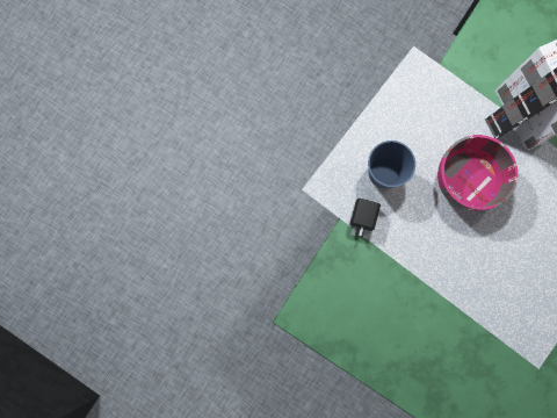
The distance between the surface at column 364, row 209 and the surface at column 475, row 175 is 22.4 cm.
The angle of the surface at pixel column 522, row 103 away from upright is 12 degrees.
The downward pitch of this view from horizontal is 82 degrees.
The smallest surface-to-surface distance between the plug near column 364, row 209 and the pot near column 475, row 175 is 11.1 cm.
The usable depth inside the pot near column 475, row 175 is 6.4 cm.
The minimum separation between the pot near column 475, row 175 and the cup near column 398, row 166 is 4.7 cm.
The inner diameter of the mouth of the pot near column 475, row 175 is 12.4 cm.
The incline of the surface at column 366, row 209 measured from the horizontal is 0 degrees.
